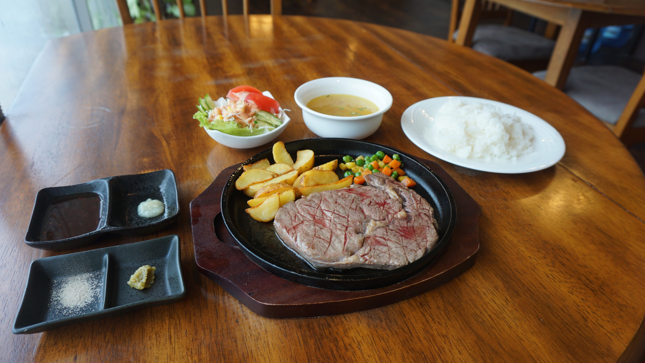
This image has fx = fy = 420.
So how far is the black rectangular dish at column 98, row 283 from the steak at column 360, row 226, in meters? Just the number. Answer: 0.246
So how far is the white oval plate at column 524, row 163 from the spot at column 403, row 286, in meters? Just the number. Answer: 0.267
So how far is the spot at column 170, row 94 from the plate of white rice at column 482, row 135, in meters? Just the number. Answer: 0.477
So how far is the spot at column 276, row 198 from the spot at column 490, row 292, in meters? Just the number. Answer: 0.225
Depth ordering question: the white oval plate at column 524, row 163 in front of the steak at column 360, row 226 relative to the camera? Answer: No
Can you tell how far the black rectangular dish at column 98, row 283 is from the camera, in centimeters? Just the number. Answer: 37.9
